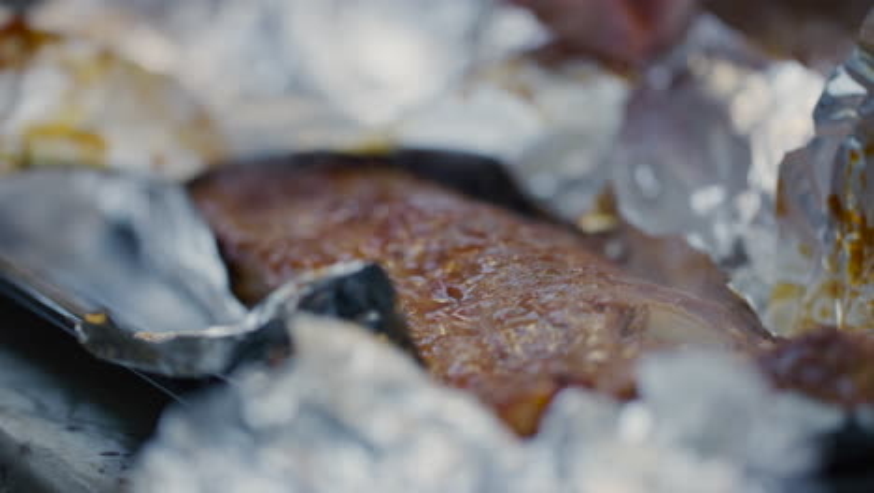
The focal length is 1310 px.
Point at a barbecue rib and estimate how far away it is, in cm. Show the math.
Location: (460, 279)
Edges: (191, 189), (762, 346)
Apparent size = sqrt((762 - 191)^2 + (346 - 189)^2) = 592 px
Actual size: about 16.0 cm
Distance = focal length * actual size / apparent size = 1310 * 16.0 / 592 = 35.4 cm
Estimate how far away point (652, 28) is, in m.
0.517
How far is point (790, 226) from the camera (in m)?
0.364
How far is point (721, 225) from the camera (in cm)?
39.9
